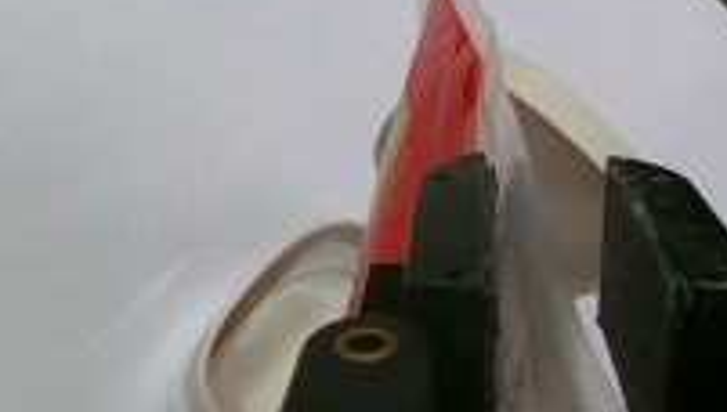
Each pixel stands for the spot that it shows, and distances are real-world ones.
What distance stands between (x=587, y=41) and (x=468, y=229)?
0.349 meters

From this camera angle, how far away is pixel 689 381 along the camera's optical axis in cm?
7.6

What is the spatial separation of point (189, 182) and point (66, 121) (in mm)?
52

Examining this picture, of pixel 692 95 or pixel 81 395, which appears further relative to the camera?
pixel 692 95

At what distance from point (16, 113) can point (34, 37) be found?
0.110 feet

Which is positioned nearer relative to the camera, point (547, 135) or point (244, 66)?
point (547, 135)

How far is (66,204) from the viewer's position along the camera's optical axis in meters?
0.316

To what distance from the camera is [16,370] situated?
0.965 ft

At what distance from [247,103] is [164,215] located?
61 millimetres

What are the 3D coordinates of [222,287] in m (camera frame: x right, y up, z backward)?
(-0.055, -0.033, -0.322)

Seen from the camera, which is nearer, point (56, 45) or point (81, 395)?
point (81, 395)

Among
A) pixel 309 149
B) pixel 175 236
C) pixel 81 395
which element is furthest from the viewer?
pixel 309 149

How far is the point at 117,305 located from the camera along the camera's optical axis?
0.310 metres

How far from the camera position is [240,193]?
1.102 feet

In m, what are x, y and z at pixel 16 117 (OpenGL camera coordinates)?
(-0.132, 0.034, -0.321)

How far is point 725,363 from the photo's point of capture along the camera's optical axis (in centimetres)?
7.5

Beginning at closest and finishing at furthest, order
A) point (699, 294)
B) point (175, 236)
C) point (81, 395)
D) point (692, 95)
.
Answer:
1. point (699, 294)
2. point (81, 395)
3. point (175, 236)
4. point (692, 95)

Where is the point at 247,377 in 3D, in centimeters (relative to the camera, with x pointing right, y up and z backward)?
(-4.4, -6.7, -31.3)

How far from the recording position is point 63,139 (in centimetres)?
32.3

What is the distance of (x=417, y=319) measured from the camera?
7.9 cm

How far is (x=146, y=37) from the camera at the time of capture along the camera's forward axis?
345 millimetres

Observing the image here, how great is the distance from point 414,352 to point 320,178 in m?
0.277

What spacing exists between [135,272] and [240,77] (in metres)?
0.096
